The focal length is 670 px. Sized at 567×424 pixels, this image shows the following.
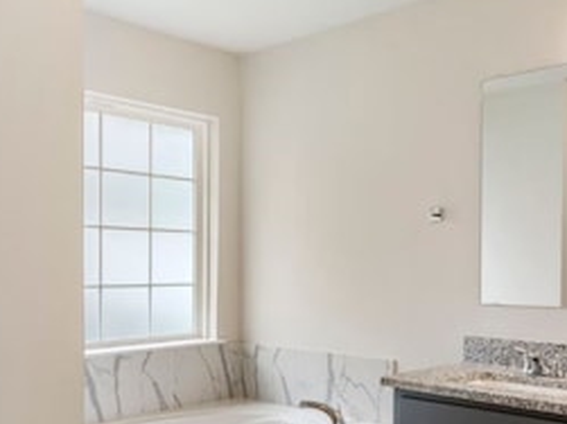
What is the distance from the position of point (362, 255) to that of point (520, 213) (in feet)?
2.72

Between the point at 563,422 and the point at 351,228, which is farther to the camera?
the point at 351,228

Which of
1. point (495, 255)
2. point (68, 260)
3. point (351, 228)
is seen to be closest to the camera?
point (68, 260)

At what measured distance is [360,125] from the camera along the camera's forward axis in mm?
3240

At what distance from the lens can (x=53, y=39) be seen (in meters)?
1.56

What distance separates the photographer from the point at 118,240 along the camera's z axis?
11.3 feet

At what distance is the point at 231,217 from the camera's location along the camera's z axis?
3.80 metres

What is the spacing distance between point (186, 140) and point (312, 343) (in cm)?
131

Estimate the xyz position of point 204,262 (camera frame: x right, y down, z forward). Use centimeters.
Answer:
(-43, 29, 376)

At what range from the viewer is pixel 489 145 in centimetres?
272

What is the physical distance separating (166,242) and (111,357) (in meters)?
0.70

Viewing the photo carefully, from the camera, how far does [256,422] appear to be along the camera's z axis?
3325mm

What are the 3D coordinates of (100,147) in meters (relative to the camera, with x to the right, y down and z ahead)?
(-0.88, -0.30, 3.41)

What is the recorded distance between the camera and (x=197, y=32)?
3516mm

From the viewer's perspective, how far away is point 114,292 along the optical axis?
3.40 metres

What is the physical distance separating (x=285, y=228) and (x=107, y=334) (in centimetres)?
105

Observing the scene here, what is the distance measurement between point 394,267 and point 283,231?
29.5 inches

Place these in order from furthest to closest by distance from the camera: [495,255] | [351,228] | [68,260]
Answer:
1. [351,228]
2. [495,255]
3. [68,260]

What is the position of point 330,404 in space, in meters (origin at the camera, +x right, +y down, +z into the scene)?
(0.24, 0.97, 3.27)

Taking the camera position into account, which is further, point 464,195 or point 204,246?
point 204,246

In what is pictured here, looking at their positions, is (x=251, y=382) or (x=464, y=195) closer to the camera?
(x=464, y=195)

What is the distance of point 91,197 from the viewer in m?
3.37

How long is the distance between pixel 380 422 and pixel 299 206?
1169 mm
